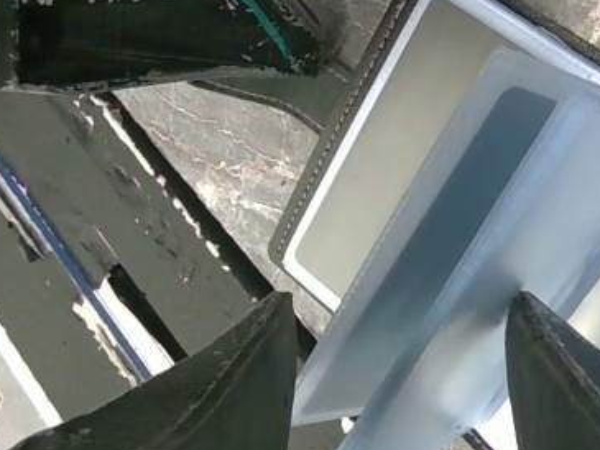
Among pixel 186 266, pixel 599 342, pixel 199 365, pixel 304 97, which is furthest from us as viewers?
pixel 186 266

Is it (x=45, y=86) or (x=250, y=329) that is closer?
(x=250, y=329)

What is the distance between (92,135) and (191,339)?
8.6 cm

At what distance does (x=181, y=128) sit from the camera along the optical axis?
251 millimetres

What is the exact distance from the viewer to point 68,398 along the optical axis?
0.989ft

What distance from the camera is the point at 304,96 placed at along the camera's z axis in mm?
216

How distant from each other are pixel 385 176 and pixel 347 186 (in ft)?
0.04

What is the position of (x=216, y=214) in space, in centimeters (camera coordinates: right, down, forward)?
(-2.7, -0.4, 24.5)

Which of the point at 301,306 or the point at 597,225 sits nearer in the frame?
the point at 597,225

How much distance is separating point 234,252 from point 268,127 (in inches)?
1.75

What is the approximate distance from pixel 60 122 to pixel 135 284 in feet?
0.23

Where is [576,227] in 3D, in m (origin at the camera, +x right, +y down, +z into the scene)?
(0.055, 0.001, 0.136)

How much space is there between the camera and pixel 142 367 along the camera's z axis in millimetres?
274

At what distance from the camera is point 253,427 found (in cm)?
11.0

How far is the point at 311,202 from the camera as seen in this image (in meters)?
0.22

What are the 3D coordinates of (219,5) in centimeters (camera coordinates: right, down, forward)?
(-1.9, -5.4, 18.0)

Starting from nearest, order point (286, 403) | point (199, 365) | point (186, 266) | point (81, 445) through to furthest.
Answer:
point (81, 445) → point (199, 365) → point (286, 403) → point (186, 266)

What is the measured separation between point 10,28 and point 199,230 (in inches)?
4.17

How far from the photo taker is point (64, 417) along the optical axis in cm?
30.4

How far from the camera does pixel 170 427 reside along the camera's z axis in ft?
0.27

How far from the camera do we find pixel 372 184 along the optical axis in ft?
0.67

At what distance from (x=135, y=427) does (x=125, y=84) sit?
0.12m

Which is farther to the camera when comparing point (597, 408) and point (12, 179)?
point (12, 179)
